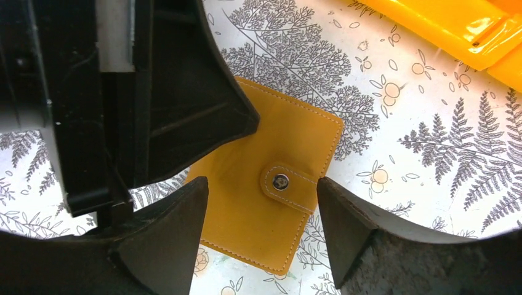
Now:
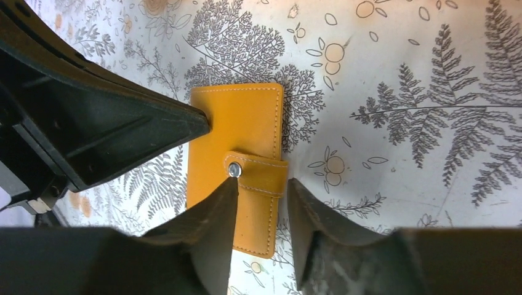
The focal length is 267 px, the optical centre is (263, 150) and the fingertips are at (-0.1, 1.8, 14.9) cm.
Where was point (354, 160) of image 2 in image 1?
[395, 174]
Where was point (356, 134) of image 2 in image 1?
[399, 155]
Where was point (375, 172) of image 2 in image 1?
[409, 184]
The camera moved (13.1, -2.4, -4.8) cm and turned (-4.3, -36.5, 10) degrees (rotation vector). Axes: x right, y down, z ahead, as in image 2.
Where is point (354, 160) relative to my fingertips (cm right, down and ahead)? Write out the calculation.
In image 1: (395, 174)
Lens distortion: small
With the camera's turn undone = (395, 174) rotated by (4.3, 36.5, -10) degrees = (785, 96)
Parallax in x = 785 − 354 = 431 px
Pixels from centre = 785 − 263 = 522 px
Depth = (focal length × move right − pixels from centre × move ahead) ÷ parallax = (267 × 13.1 − 522 × (-4.8)) ÷ 431 = (3497.7 − (-2505.6)) ÷ 431 = 6003.3 ÷ 431 = 13.9 cm
Right of the camera = (x − centre x) × depth ÷ focal length = (354 − 263) × 13.9 ÷ 267 = 4.7 cm
Down from the camera = (y − centre y) × depth ÷ focal length = (160 − 150) × 13.9 ÷ 267 = 0.5 cm
Offset = (right, down, depth) − fingertips = (4.7, 0.5, 13.9) − (-0.1, 1.8, 14.9) = (4.8, -1.3, -1.0) cm
Is that point where the fingertips would close? maybe
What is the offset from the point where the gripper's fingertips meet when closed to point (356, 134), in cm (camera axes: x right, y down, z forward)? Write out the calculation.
In image 1: (399, 155)
Lens distortion: small
With the camera's turn undone = (399, 155) rotated by (4.3, 36.5, -10) degrees = (794, 56)
Parallax in x = 794 − 356 = 438 px
Pixels from centre = 794 − 263 = 531 px
Depth = (focal length × move right − pixels from centre × move ahead) ÷ parallax = (267 × 13.1 − 531 × (-4.8)) ÷ 438 = (3497.7 − (-2548.8)) ÷ 438 = 6046.5 ÷ 438 = 13.8 cm
Right of the camera = (x − centre x) × depth ÷ focal length = (356 − 263) × 13.8 ÷ 267 = 4.8 cm
Down from the camera = (y − centre y) × depth ÷ focal length = (134 − 150) × 13.8 ÷ 267 = -0.8 cm
Offset = (right, down, depth) − fingertips = (4.8, -0.8, 13.8) − (-0.1, 1.8, 14.9) = (4.9, -2.6, -1.1) cm
Is that point where the fingertips would close? no
